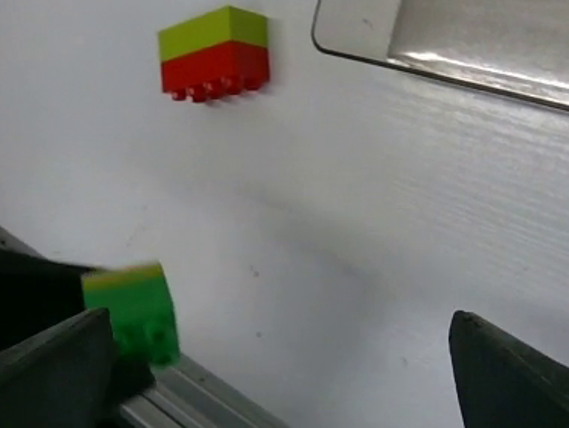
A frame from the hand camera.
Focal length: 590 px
If someone slid the green brick seen at 231,23 over to the green lego seen at 136,297, would it travel up or down in the frame?

down

From the camera's view, does the green lego seen at 136,297 sit to the right or to the left of the green brick seen at 231,23?

left

Does sliding the green lego seen at 136,297 across to the green brick seen at 231,23 bring it closer to the camera or take it farther from the camera?

farther

